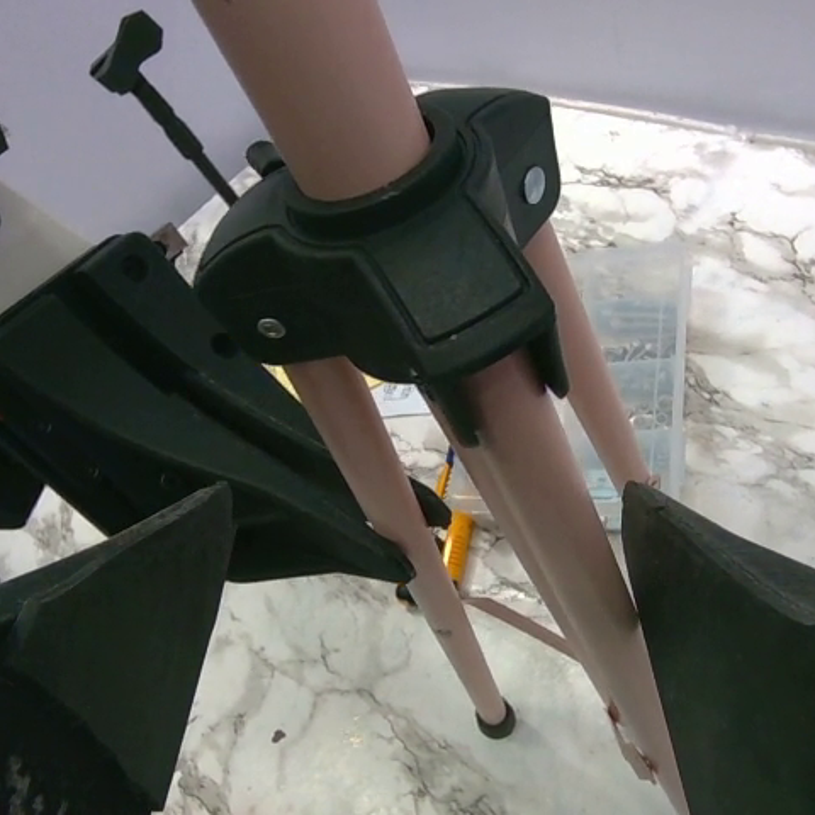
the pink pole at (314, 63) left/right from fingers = left by 1.2 cm
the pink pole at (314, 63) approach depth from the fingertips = 1.0 cm
